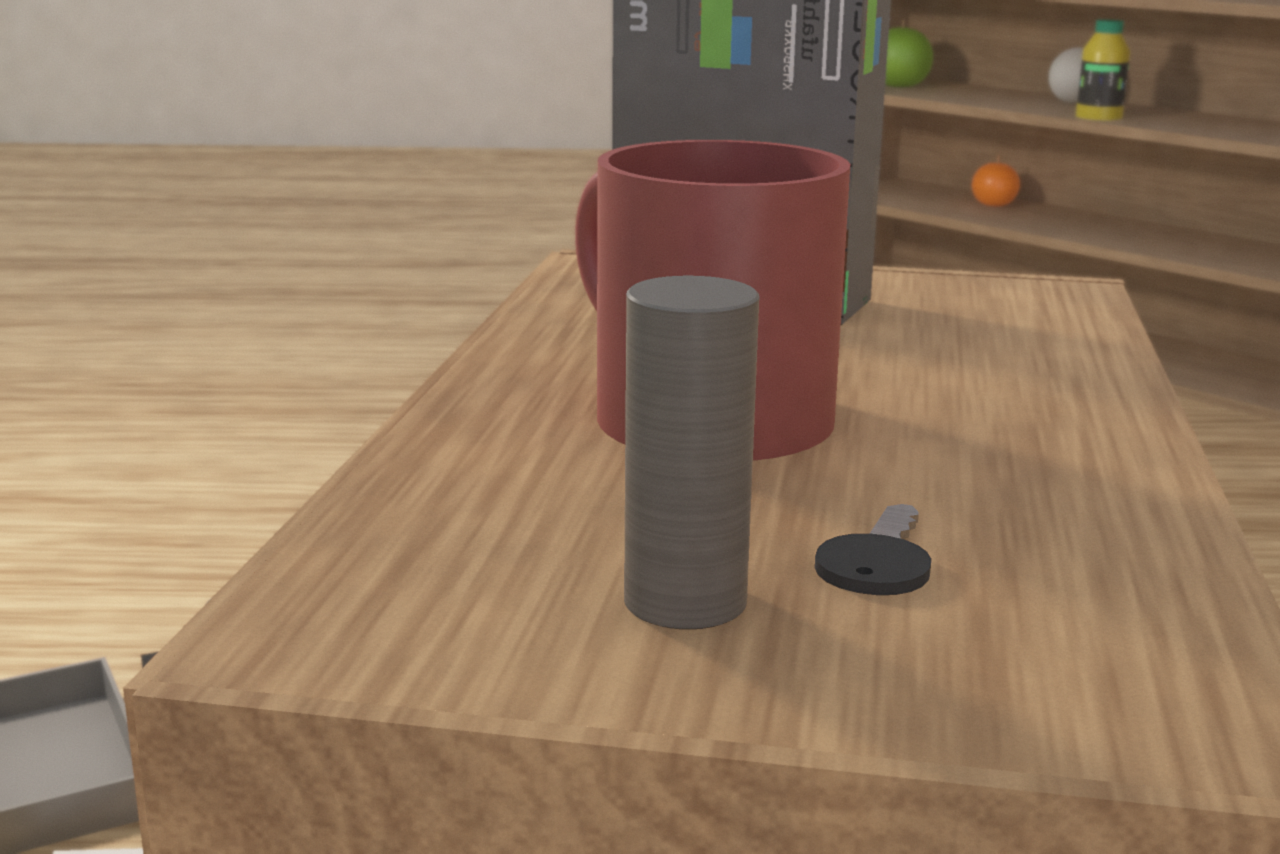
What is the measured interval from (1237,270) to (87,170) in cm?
215.6

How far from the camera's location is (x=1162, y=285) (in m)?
1.89

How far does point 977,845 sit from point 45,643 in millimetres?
1017

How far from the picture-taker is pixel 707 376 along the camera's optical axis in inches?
11.91

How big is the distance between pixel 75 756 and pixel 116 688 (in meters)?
0.05

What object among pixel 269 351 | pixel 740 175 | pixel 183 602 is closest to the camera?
pixel 740 175

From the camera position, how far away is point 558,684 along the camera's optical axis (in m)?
0.30

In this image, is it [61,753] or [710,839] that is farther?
[61,753]

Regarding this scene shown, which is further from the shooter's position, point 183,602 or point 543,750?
point 183,602

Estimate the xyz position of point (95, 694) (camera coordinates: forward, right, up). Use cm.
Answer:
(106.6, -38.5, -18.9)

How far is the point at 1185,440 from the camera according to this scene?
0.43 meters

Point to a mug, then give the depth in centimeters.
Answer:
(731, 243), 39.3 centimeters

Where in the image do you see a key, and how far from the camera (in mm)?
(877, 557), 350 mm

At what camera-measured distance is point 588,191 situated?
471mm

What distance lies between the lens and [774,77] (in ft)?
1.71

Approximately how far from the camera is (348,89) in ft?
10.34

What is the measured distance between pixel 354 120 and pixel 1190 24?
1879 mm

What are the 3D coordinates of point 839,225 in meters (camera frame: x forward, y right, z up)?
(0.411, 0.054, 0.055)

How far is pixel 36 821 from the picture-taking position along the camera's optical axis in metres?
0.90
